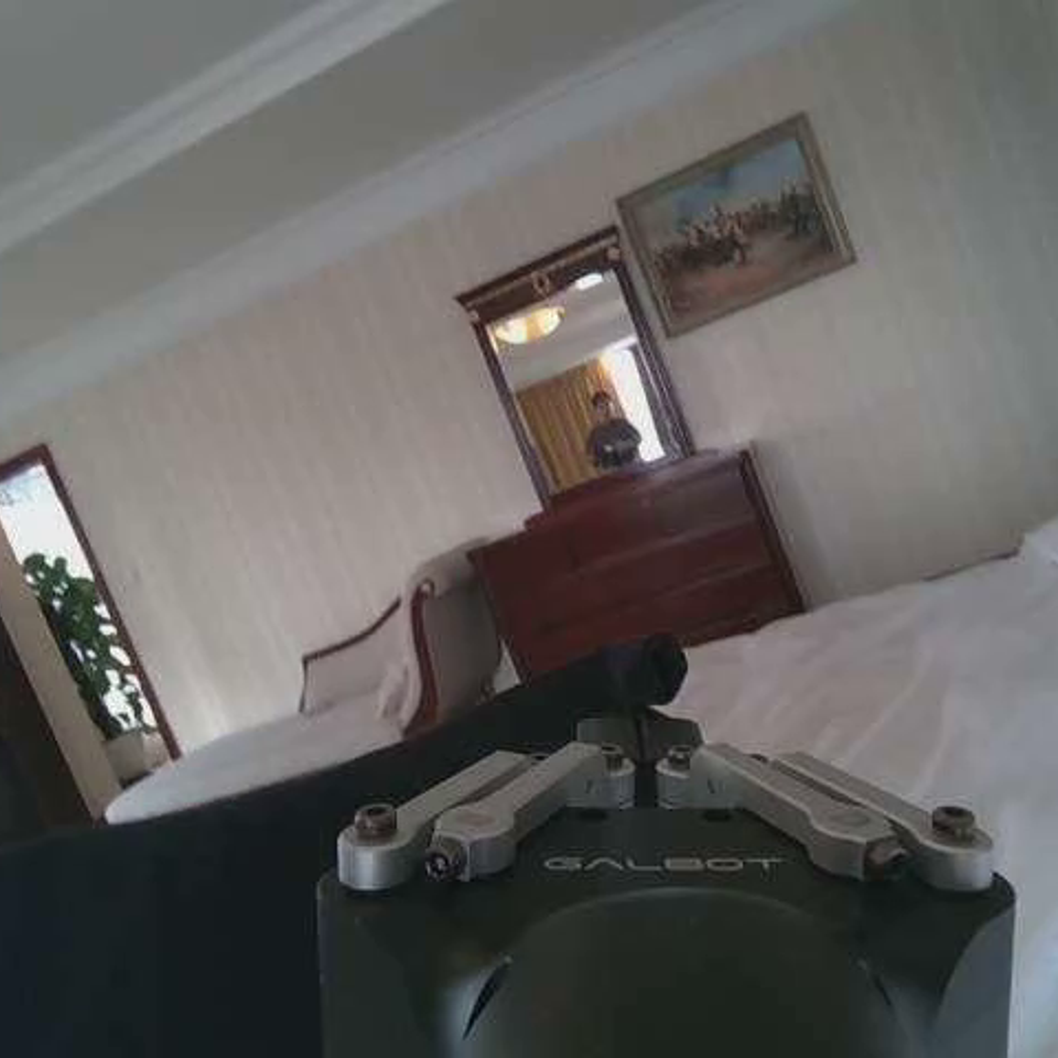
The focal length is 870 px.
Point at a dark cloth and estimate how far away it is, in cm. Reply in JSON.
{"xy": [613, 441], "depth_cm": 370.1}
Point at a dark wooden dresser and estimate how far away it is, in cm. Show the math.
Location: (668, 549)
Edge pixels: (489, 601), (774, 530)
Span in pixels = √((774 - 489)² + (601 - 530)²) = 294 px
True span ≈ 114.5 cm
Depth = focal length · true span / span in pixels = 870 · 114.5 / 294 = 338.8 cm
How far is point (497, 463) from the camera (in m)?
3.854
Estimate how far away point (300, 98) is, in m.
2.889
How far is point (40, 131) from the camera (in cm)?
283.0
